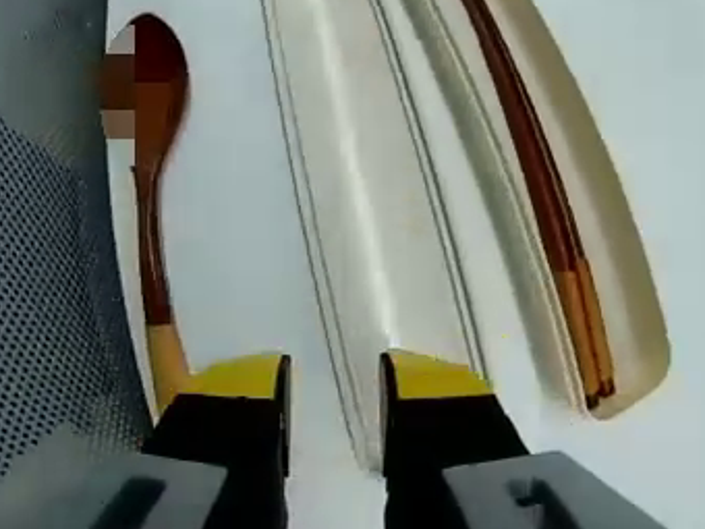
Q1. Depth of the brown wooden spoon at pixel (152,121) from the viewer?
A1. 160 mm

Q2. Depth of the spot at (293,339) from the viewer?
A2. 165 mm

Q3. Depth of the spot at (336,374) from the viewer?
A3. 165 mm

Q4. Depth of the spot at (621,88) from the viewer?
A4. 190 mm

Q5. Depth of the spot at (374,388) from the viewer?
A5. 165 mm

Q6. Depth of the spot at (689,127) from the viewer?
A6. 191 mm

